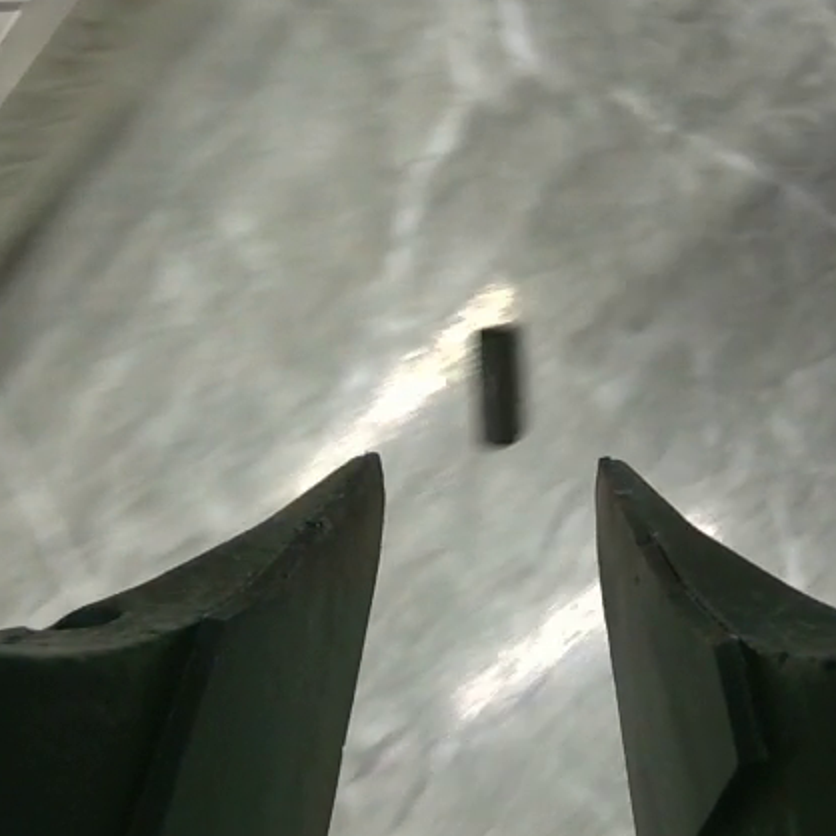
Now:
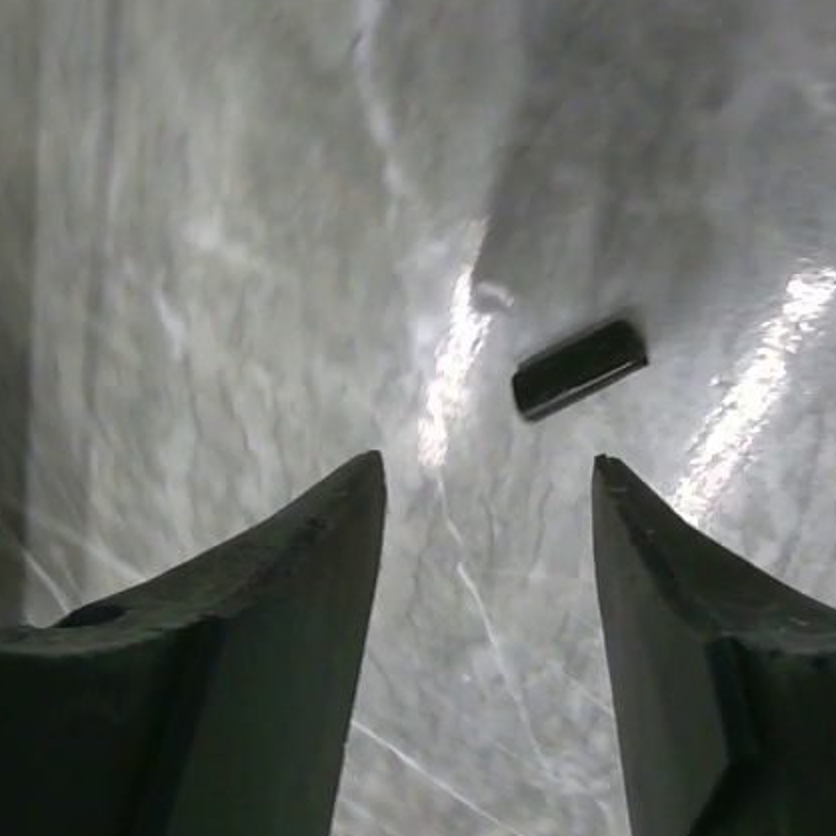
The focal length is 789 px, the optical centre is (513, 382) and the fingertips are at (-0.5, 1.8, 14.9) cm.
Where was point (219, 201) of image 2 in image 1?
[262, 207]
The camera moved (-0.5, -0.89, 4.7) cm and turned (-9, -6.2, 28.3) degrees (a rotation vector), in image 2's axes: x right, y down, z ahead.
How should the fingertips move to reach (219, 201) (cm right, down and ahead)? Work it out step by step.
Match in image 1: (262, 207)
Lens distortion: small
Corrected for the turn = (262, 207) rotated by (9, 6.2, -28.3) degrees = (261, 207)
Shift in x = 261 − 219 = 42 px
Pixels from centre = 261 − 513 = -252 px
Depth = (focal length × move right − pixels from centre × move ahead) ÷ shift = (789 × (-0.5) − (-252) × 4.7) ÷ 42 = (-394.5 − (-1184.4)) ÷ 42 = 789.9 ÷ 42 = 18.8 cm
Right of the camera = (x − centre x) × depth ÷ focal length = (219 − 513) × 18.8 ÷ 789 = -7.0 cm
Down from the camera = (y − centre y) × depth ÷ focal length = (201 − 382) × 18.8 ÷ 789 = -4.3 cm
Offset = (right, down, depth) − fingertips = (-7.0, -4.3, 18.8) − (-0.5, 1.8, 14.9) = (-6.5, -6.1, 3.9) cm
Is that point where the fingertips would close? no
